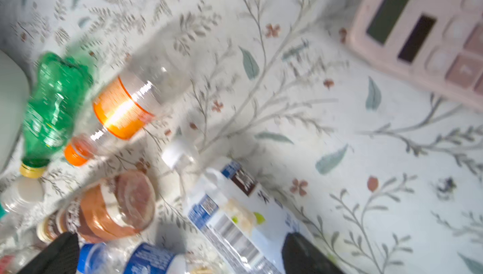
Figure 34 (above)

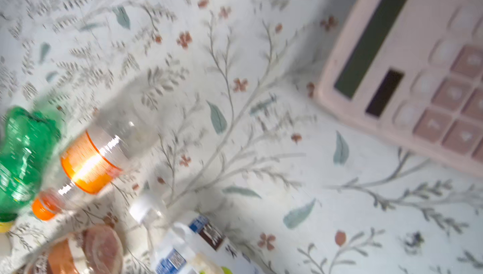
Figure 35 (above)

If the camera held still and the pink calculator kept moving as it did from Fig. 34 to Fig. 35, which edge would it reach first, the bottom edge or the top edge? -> The bottom edge.
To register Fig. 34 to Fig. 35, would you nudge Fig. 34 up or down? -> Down.
